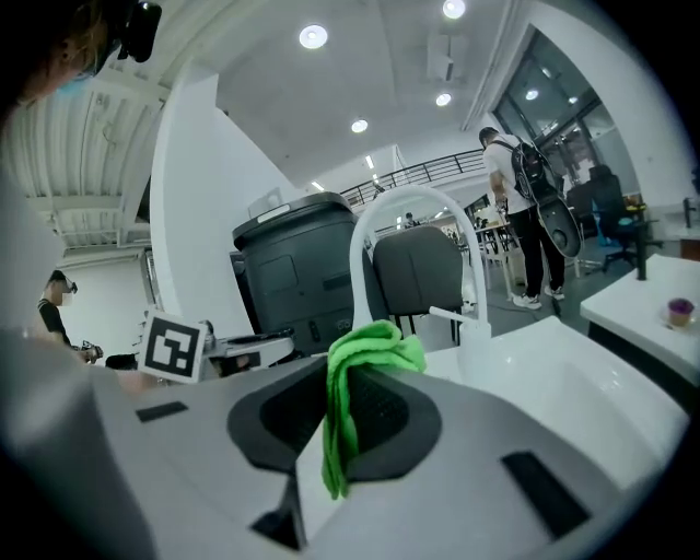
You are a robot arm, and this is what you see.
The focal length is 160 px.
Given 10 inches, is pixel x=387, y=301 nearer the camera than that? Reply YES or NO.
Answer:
NO.
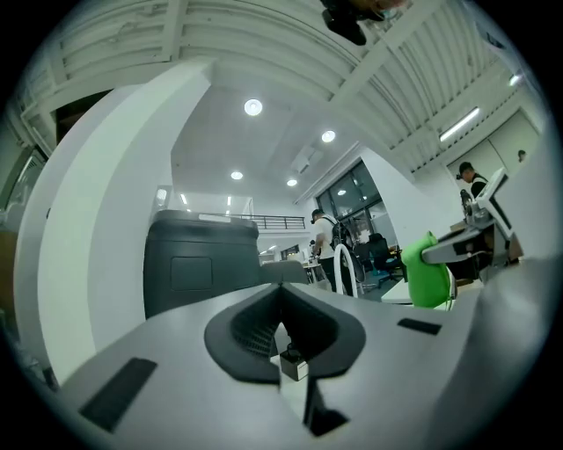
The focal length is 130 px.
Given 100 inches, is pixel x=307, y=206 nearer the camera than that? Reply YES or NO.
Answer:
NO.
